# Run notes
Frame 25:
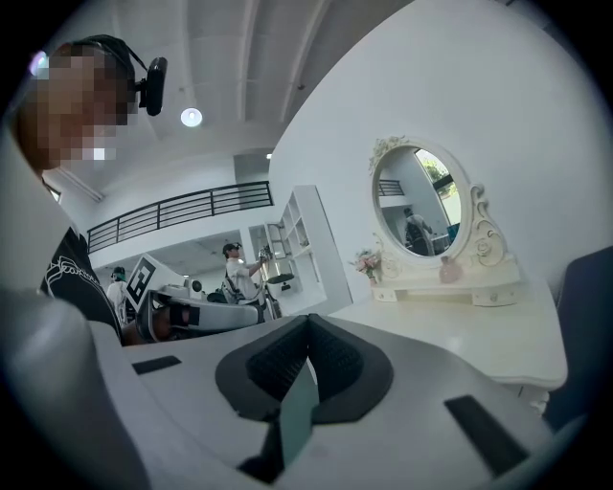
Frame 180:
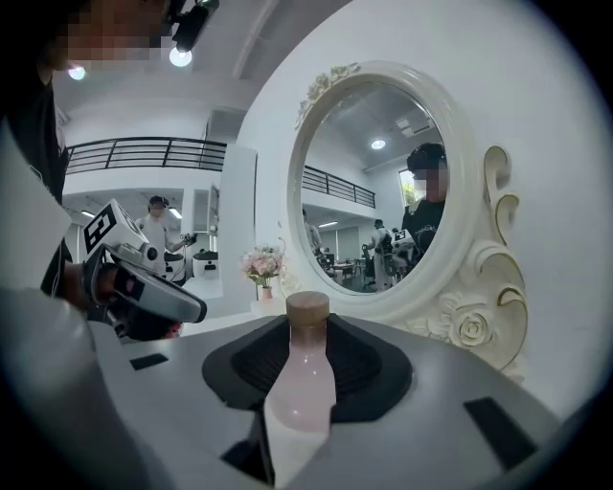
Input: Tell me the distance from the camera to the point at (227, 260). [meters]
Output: About 0.93 m.
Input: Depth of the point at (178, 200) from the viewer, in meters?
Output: About 2.34 m.
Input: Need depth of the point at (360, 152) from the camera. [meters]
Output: About 0.31 m.
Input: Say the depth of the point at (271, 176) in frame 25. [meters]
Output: About 3.29 m.
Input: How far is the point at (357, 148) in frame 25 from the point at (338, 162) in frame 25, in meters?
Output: About 0.25 m.
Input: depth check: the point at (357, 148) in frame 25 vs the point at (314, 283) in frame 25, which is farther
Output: The point at (314, 283) in frame 25.
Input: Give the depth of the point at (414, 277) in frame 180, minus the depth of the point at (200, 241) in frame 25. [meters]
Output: -2.99 m.
